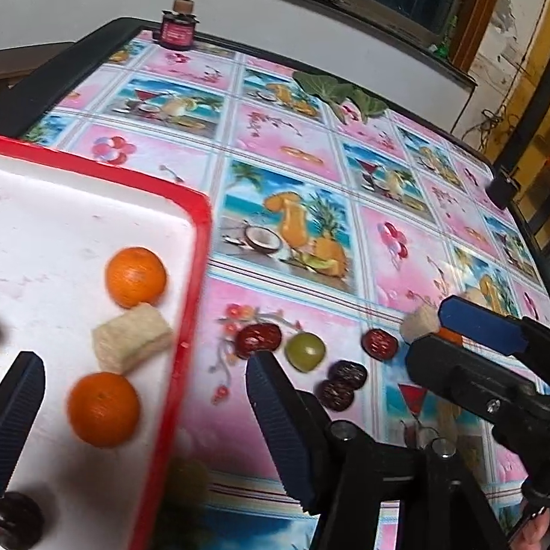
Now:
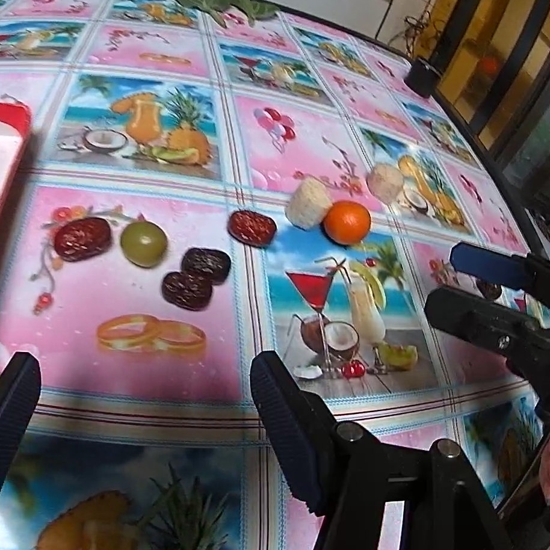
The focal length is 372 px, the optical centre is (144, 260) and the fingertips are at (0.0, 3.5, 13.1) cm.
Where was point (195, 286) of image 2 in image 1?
[345, 395]
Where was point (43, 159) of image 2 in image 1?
[211, 249]
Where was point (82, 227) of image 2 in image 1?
[262, 333]
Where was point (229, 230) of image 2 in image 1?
[363, 344]
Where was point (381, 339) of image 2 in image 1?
[454, 443]
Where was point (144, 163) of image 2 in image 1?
[296, 269]
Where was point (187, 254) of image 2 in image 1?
[337, 364]
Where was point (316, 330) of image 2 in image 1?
[413, 433]
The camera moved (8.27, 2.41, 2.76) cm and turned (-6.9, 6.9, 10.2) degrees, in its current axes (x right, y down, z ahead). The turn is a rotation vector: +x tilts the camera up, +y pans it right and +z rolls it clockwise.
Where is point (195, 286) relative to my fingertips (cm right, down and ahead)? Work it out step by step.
Same point in image 1: (345, 395)
Lens distortion: too large to triangulate
Depth by eye ≈ 18.6 cm
Right of the camera = (x − centre x) × depth / focal length = (195 − 144) × 18.6 / 372 = 2.6 cm
Down from the camera = (y − centre y) × depth / focal length = (286 − 260) × 18.6 / 372 = 1.3 cm
Offset = (right, down, depth) − fingertips = (2.6, 1.3, 18.6) − (0.0, 3.5, 13.1) = (2.6, -2.2, 5.5) cm
Would the fingertips close on that exact spot? no
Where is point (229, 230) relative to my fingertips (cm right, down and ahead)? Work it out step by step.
Same point in image 1: (363, 344)
Lens distortion: too large to triangulate
Depth by eye ≈ 21.9 cm
Right of the camera = (x − centre x) × depth / focal length = (229 − 144) × 21.9 / 372 = 5.0 cm
Down from the camera = (y − centre y) × depth / focal length = (230 − 260) × 21.9 / 372 = -1.8 cm
Offset = (right, down, depth) − fingertips = (5.0, -1.8, 21.9) − (0.0, 3.5, 13.1) = (5.0, -5.3, 8.8) cm
Would the fingertips close on that exact spot? no
